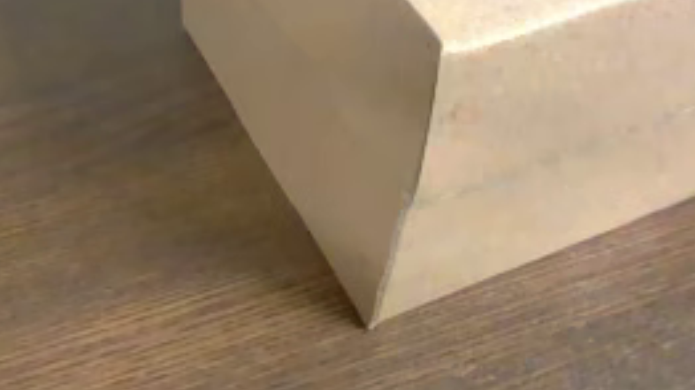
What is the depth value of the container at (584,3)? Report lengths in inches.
6.5 in.
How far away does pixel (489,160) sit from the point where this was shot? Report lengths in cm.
18.9 cm.
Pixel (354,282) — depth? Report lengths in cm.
23.1 cm.
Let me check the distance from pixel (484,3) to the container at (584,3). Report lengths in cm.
1.8 cm.
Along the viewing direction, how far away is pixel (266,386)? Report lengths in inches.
8.7 in.
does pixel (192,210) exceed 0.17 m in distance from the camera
Yes.
